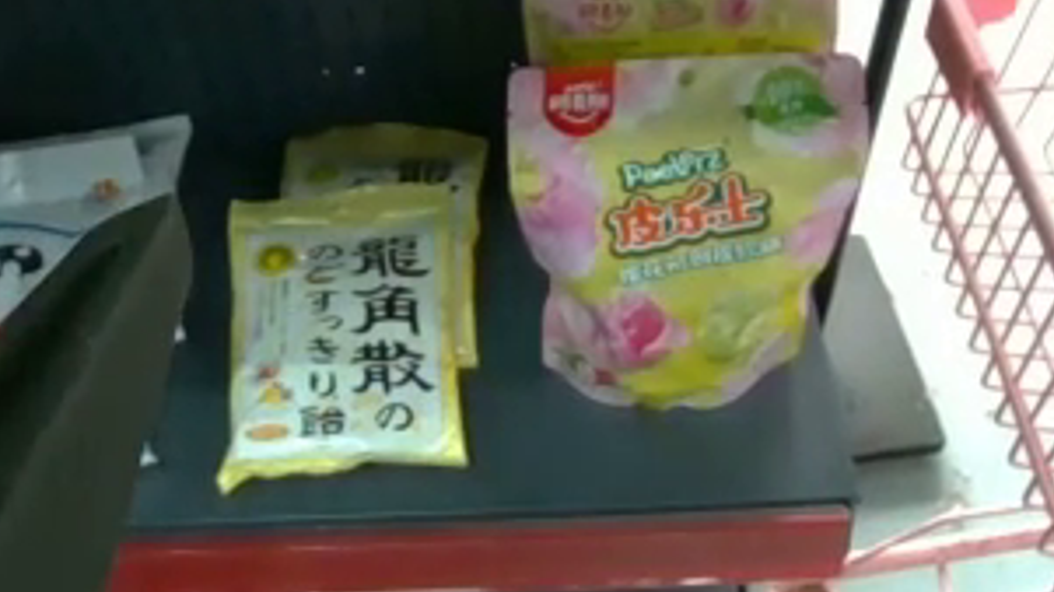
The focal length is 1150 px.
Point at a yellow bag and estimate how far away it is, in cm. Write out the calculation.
Location: (341, 260)
Opposite edges: (233, 342), (450, 333)
Span in pixels = √((450 − 233)² + (342 − 333)²) = 217 px
Real span ≈ 12.1 cm
Depth = focal length × real span ÷ span in pixels = 1150 × 12.1 ÷ 217 = 64.1 cm
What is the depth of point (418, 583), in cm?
60.7
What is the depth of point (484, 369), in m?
0.66
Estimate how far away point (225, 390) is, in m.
0.64
